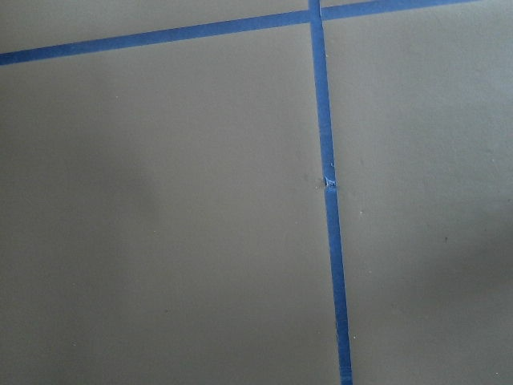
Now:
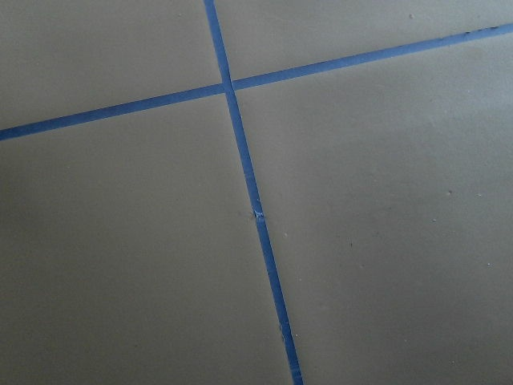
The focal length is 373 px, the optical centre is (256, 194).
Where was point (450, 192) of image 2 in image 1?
out of view
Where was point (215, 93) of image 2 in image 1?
[297, 22]
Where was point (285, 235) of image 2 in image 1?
[360, 213]
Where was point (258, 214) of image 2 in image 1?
[329, 182]
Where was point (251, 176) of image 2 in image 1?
[327, 134]
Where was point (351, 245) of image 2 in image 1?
[445, 239]
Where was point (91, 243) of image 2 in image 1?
[132, 187]
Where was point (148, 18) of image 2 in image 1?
out of view
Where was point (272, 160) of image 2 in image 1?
[358, 115]
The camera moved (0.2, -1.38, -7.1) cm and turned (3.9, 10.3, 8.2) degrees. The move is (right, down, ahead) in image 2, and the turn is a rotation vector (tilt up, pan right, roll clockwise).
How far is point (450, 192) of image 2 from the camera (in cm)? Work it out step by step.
Match in image 1: out of view, so can't triangulate
Estimated depth ~ 40.1 cm
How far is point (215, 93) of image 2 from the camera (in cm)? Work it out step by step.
Match in image 1: (297, 22)
Lens distortion: small
Without the rotation = (297, 22) rotated by (-3.9, -10.3, -8.2) degrees = (207, 52)
Shift in y = 52 - 93 = -41 px
Pixels from centre = 52 - 194 = -142 px
Depth = (focal length * move down - pixels from centre * move ahead) / shift = (373 * (-1.38) - (-142) * (-7.1)) / (-41) = (-514.74 - 1008.2) / (-41) = -1522.94 / (-41) = 37.1 cm
